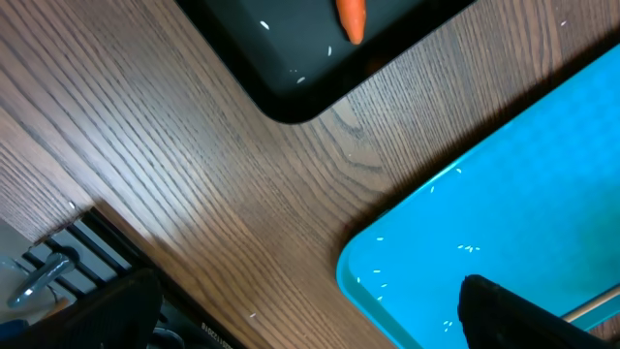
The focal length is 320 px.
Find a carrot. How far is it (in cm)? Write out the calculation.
Location: (353, 17)
Opposite edges: (340, 22), (365, 22)
Apparent span = 365 - 340 = 25 px
Physical span ≈ 1.6 cm
Distance from the camera = focal length · physical span / apparent span = 320 · 1.6 / 25 = 20.5 cm
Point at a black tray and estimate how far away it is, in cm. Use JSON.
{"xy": [290, 58], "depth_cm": 21.0}
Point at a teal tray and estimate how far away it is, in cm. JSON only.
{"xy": [504, 223], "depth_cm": 29.5}
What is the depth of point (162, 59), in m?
0.203
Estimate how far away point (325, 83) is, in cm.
21.6
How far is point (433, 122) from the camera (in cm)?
24.7
